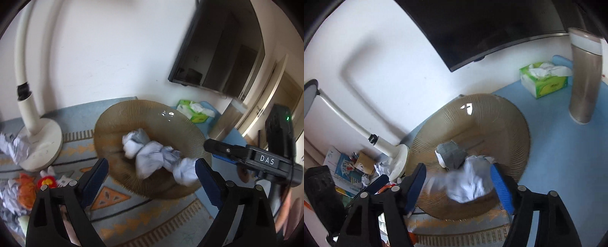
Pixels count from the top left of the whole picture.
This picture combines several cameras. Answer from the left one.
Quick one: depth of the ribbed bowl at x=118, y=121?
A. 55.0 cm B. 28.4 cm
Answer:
B
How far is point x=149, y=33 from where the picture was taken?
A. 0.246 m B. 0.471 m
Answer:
A
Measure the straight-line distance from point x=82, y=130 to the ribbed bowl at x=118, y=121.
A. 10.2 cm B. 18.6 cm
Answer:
A
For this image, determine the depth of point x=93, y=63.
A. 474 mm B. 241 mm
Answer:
B
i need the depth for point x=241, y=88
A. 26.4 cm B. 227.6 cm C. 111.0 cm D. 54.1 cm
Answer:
D
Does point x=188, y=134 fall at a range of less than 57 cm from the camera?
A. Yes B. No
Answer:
A
